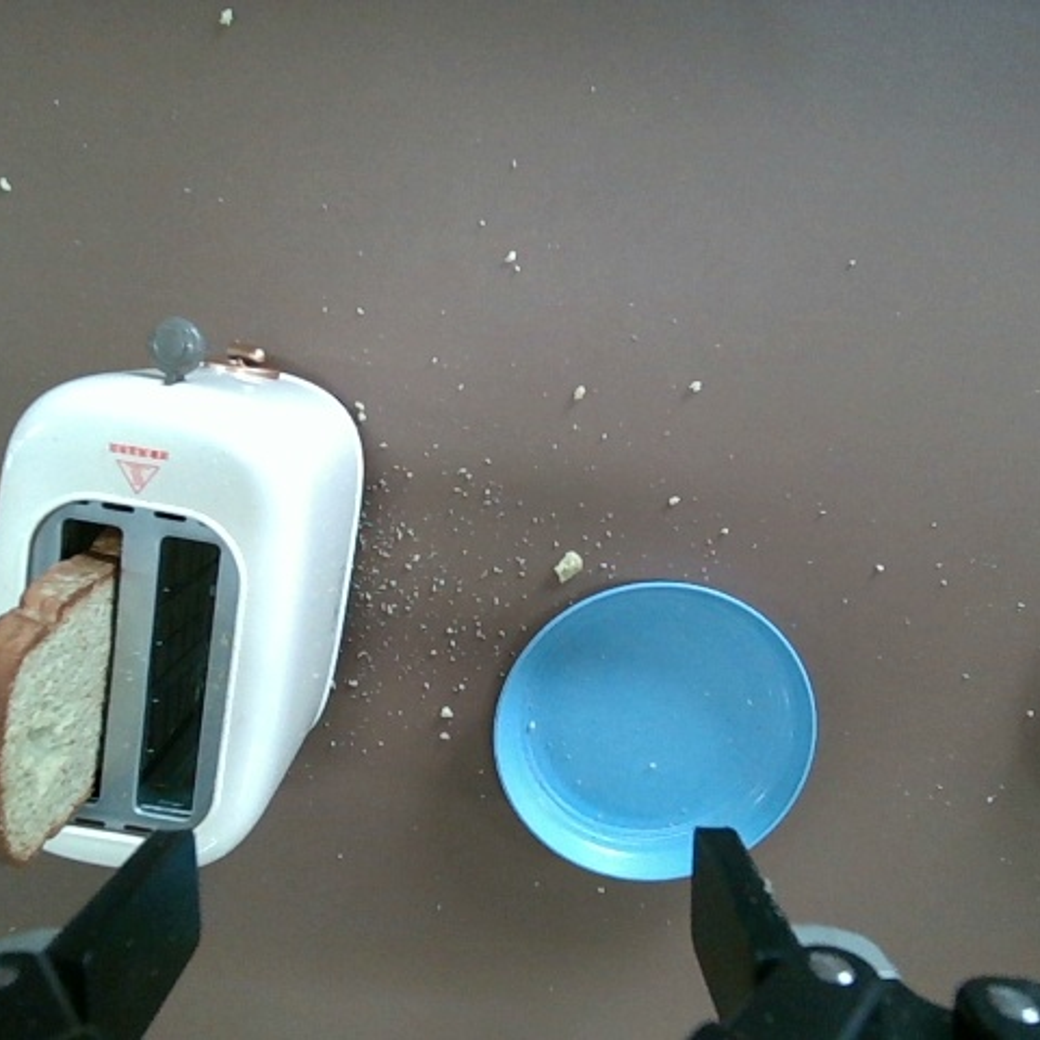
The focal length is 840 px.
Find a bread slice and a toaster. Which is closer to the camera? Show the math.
Bread slice: pixel (29, 713), depth: about 30.4 cm
Toaster: pixel (222, 464), depth: about 33.8 cm
Depths: 30.4 < 33.8
Closer to the camera: bread slice
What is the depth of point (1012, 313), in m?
0.485
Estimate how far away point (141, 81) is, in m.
0.455
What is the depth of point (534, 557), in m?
0.513
